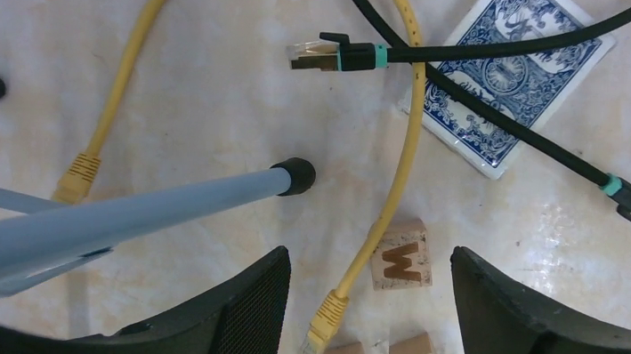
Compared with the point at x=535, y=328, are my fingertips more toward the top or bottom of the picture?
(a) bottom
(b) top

(b) top

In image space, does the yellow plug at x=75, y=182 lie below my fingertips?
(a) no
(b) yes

(a) no

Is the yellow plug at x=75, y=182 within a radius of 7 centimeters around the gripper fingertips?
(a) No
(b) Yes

(a) No

